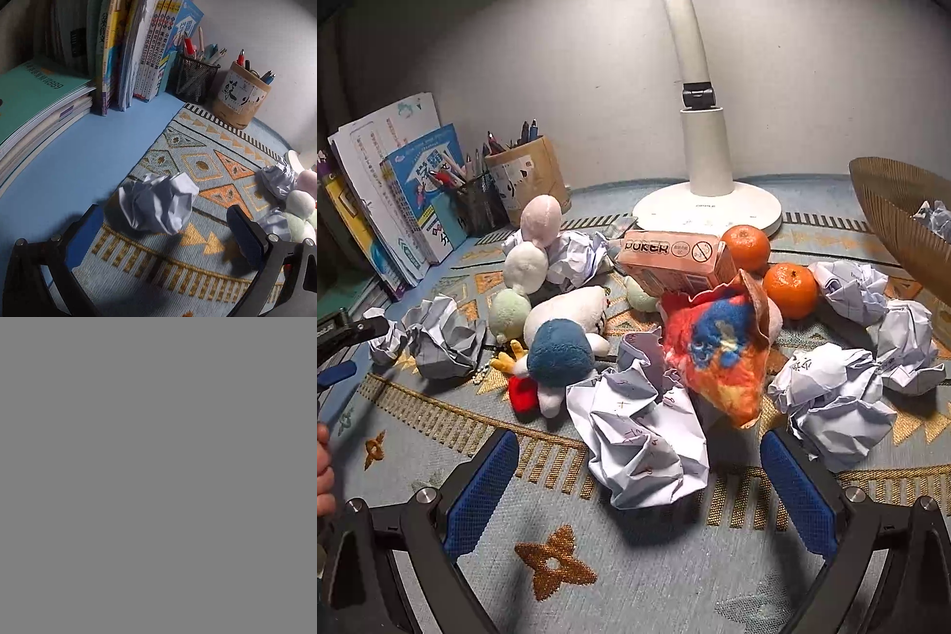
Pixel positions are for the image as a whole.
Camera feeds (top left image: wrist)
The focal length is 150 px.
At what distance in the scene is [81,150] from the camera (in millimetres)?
168

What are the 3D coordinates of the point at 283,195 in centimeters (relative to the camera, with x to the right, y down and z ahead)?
(18.3, 5.4, 15.9)

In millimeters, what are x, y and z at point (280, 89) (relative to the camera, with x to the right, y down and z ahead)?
(288, -169, 241)

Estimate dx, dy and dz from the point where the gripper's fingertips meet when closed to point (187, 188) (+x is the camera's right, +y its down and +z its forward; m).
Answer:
(0.014, -0.020, -0.034)

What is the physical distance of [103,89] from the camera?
0.181 metres

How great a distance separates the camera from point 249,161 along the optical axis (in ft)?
0.734

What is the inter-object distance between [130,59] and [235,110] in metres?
0.212

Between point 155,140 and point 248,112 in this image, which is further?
point 248,112

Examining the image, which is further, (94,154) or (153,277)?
(94,154)

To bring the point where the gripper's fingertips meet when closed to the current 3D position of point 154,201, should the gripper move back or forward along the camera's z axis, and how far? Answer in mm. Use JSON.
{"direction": "back", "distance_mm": 32}

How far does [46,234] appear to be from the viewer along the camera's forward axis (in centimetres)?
9.8

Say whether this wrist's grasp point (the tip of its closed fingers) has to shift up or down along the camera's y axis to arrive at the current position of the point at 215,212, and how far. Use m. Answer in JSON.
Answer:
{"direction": "down", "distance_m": 0.022}

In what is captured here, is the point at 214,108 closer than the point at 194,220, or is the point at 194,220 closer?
the point at 194,220

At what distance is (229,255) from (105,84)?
256 mm

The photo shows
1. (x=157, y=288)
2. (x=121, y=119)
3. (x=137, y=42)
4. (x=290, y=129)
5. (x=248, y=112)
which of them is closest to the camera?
(x=157, y=288)

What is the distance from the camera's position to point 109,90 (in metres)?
0.203

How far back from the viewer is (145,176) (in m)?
0.159

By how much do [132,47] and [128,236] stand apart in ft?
0.698

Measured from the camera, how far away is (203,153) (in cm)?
20.9

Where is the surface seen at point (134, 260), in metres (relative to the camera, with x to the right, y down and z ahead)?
(-0.021, 0.087, 0.106)

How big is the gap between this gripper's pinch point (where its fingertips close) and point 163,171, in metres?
0.050

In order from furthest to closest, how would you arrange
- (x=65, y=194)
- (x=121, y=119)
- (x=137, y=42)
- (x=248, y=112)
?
(x=248, y=112) → (x=121, y=119) → (x=137, y=42) → (x=65, y=194)

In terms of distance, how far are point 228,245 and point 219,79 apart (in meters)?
0.346

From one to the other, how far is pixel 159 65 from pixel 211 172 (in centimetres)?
18.4

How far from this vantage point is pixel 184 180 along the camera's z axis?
9.6 centimetres

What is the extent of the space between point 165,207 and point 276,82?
0.373 meters

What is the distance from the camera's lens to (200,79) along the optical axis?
26.7 centimetres
